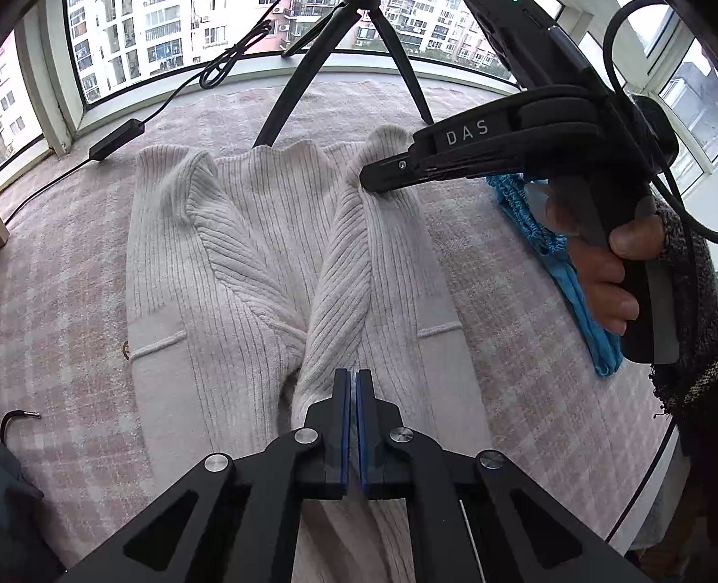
* **real distance the point at (389, 73) to the point at (593, 377):** 47.7 centimeters.
* **the point at (274, 541) distance from viewpoint:** 4.0 centimeters.
* **the point at (576, 440) range from camera:** 17.4 centimeters.
